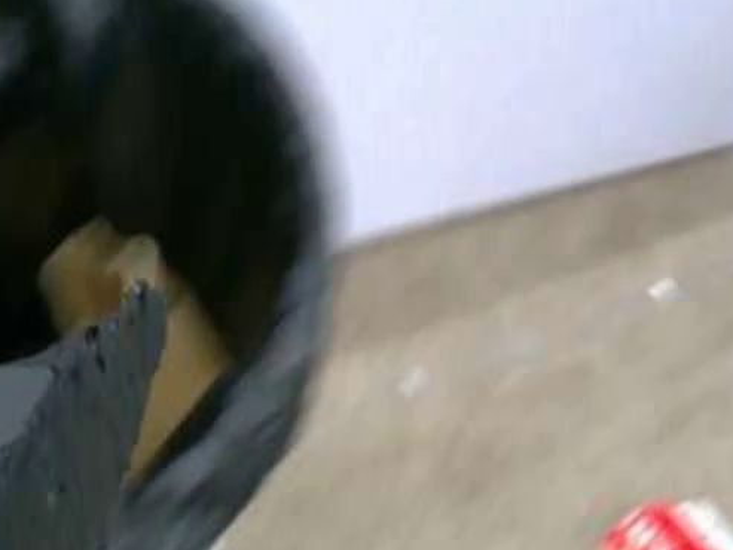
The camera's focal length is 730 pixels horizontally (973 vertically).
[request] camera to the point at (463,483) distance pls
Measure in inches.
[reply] 28.3 in
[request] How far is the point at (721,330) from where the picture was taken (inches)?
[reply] 37.7 in
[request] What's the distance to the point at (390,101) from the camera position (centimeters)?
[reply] 89.8 cm
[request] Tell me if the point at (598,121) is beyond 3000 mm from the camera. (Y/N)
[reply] N
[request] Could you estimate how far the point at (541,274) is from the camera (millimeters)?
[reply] 964 mm
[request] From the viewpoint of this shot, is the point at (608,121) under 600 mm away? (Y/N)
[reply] N
